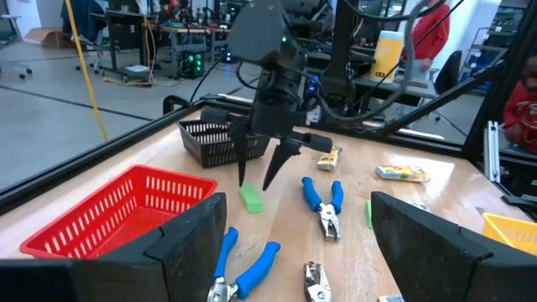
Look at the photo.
- in the photo, does the blue-handled plier at pixel column 329, row 210 have to go down or up to get to the black basket at pixel column 216, row 155?
- up
- Someone wants to drag the bright green eraser block at pixel column 248, row 191 to the blue-handled plier at pixel column 329, row 210. Do they drag it right or left in the picture?
- right
- Going by the photo, to move the blue-handled plier at pixel column 329, row 210 to where the black basket at pixel column 216, row 155 is, would you go right or left?
- left
